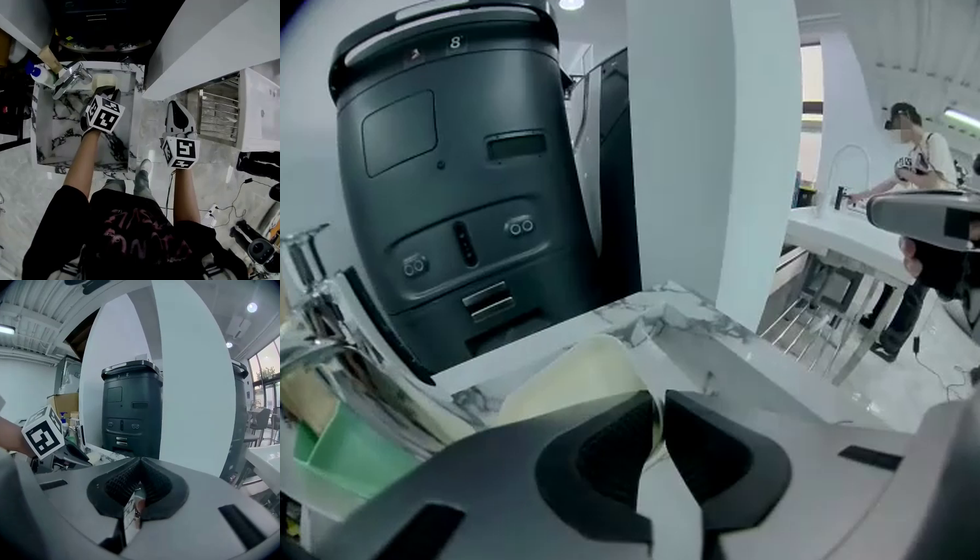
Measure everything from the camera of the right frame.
In camera coordinates, point x=782, y=291 has a depth of 1024 mm.
Going straight from point x=782, y=291 to point x=625, y=331 covers 1270 mm.
Of the two, point x=769, y=216 and point x=669, y=330, the farther is point x=769, y=216.
Measured from the camera, point x=625, y=331 is 176 mm away.
distance from point x=601, y=186 to point x=769, y=216 is roughly 564 mm
Looking through the camera, point x=743, y=376 is about 123 mm away.
Point x=669, y=330 and point x=743, y=376 are 80 mm apart.
